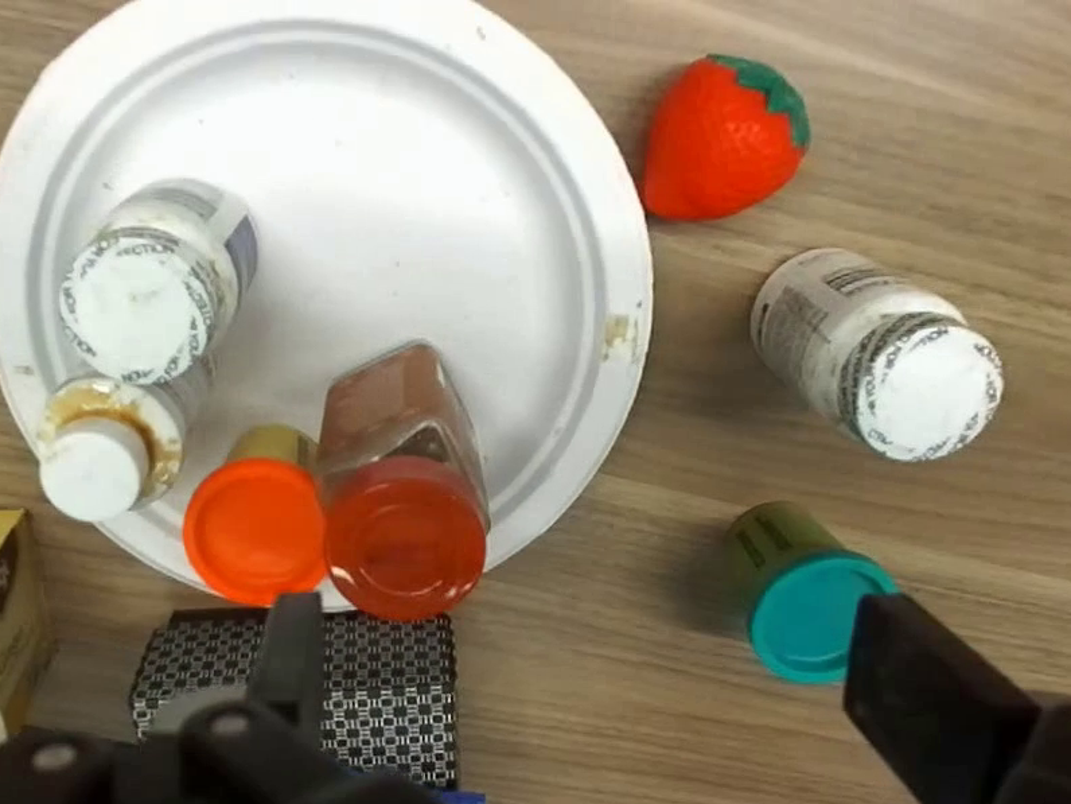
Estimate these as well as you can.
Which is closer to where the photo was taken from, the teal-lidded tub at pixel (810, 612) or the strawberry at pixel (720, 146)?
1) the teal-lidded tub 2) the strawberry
2

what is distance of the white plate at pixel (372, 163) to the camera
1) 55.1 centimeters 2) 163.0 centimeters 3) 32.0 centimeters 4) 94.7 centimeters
3

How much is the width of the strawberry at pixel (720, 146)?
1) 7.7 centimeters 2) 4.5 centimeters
2

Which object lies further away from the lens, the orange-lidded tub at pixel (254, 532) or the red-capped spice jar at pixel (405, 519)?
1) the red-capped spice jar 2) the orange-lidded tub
2

